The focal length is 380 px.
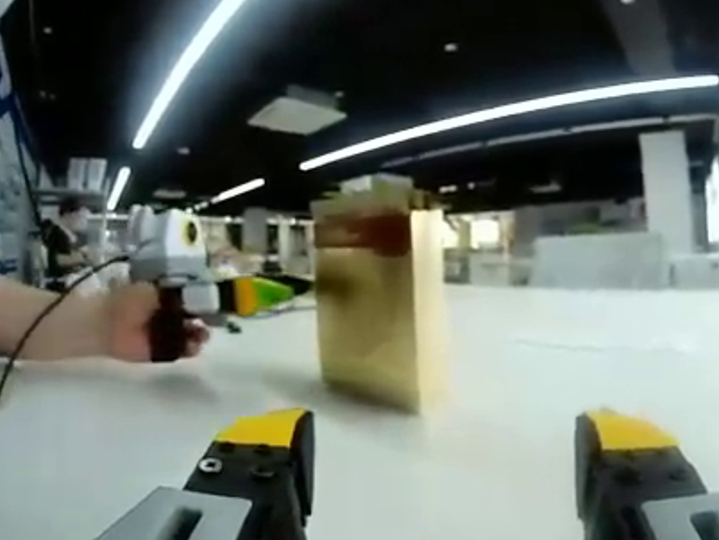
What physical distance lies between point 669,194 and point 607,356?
5.437 metres

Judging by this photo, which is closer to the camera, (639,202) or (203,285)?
(203,285)

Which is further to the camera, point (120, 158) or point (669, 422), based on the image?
point (120, 158)

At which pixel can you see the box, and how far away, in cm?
(381, 297), 28.5 cm

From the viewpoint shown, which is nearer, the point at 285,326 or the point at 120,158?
the point at 285,326

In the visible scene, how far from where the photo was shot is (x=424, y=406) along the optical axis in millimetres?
275

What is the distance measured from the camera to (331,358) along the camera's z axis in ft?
1.126

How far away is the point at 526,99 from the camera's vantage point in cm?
360.2

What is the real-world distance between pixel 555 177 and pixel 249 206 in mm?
4543

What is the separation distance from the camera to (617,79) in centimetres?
287.5

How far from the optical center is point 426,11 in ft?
8.012

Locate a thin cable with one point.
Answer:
(16, 349)

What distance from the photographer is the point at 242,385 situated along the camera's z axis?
0.345m

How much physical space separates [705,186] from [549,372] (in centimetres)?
612.0

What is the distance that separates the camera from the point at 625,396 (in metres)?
0.237

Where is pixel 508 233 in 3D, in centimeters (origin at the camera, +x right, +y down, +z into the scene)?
(198.5, -48.5, 477.9)

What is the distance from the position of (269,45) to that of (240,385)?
3460 millimetres

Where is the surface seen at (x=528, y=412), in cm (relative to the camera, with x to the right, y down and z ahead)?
(12.0, 10.8, 24.7)

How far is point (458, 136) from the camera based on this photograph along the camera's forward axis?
4609 millimetres
